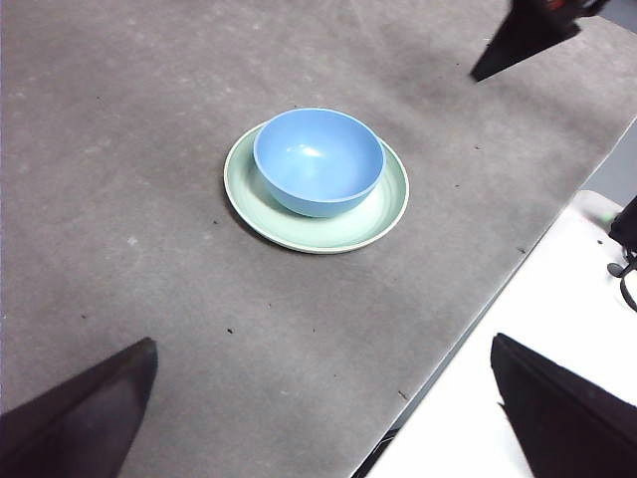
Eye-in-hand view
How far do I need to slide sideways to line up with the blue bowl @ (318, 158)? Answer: left by 0.4 inches
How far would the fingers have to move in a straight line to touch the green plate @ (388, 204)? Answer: 15.3 inches
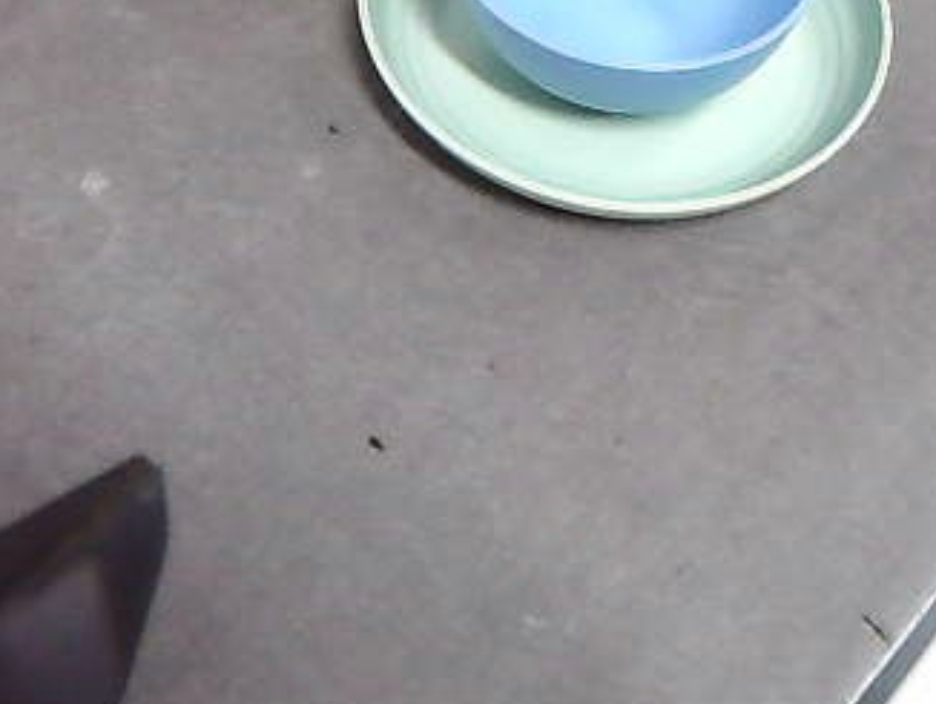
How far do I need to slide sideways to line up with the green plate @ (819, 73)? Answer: right by 2.5 inches
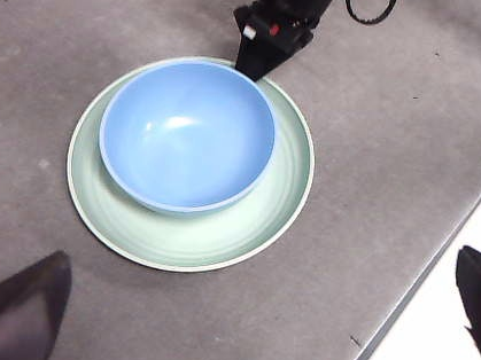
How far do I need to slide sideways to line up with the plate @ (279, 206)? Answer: right by 0.4 inches
